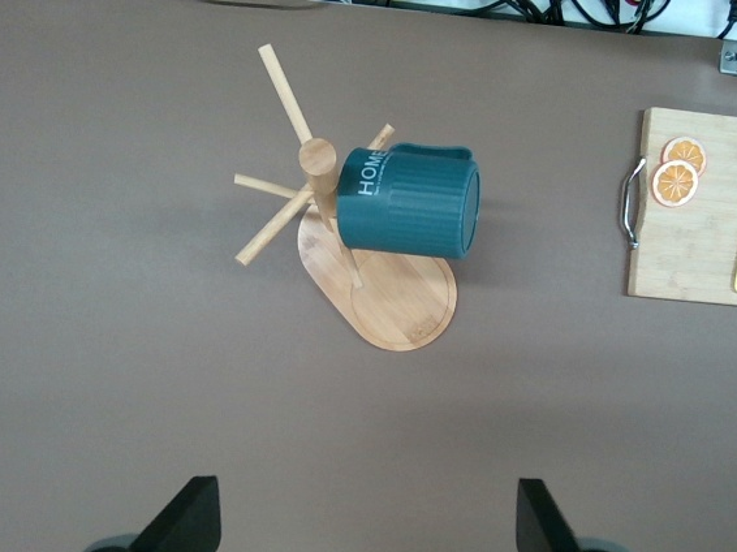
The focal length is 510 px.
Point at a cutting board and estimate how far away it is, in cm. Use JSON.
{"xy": [684, 259], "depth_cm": 63.9}
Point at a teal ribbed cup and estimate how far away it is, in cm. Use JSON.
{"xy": [409, 198], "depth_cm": 34.8}
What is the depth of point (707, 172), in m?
0.637
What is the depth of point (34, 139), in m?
0.576
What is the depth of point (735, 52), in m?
0.639
